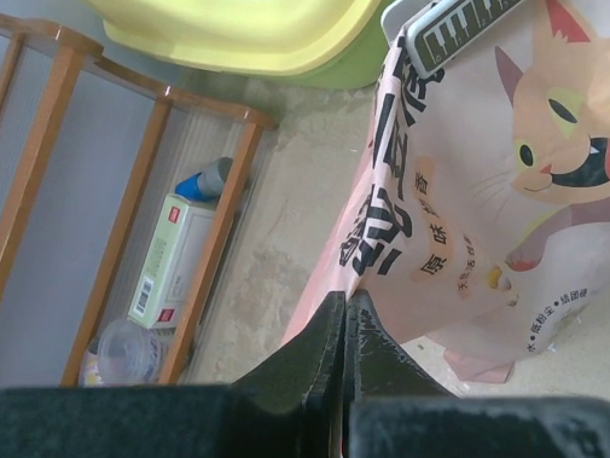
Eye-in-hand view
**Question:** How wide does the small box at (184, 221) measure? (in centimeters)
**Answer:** From the image, the width of the small box at (184, 221) is estimated at 4.2 cm.

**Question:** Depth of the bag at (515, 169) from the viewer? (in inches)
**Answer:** From where the picture was taken, the bag at (515, 169) is about 7.2 in away.

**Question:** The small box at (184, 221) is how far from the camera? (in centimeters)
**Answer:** The range from the camera to the small box at (184, 221) is 38.8 cm.

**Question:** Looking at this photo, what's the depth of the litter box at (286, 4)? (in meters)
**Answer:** The litter box at (286, 4) lies at roughly 0.286 m from the camera.

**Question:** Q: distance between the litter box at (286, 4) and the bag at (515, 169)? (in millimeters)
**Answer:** The distance separating the litter box at (286, 4) and the bag at (515, 169) is roughly 188 mm.

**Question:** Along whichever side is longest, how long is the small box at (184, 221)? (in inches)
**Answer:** End to end, the small box at (184, 221) spans about 4.4 in.

